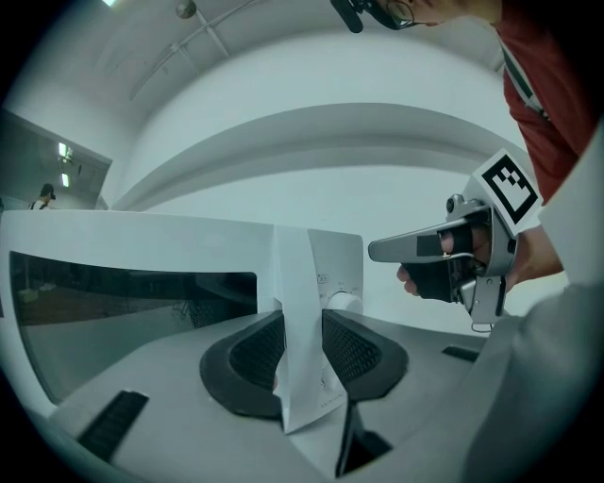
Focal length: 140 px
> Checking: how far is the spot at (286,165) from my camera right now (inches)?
22.0 inches.
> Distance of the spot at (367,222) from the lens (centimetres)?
47.4 centimetres.
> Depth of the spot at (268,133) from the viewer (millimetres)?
506 millimetres.
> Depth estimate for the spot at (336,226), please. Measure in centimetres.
49.5 centimetres.
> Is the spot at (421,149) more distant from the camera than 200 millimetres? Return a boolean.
True
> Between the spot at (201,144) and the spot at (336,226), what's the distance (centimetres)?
71.1 centimetres.
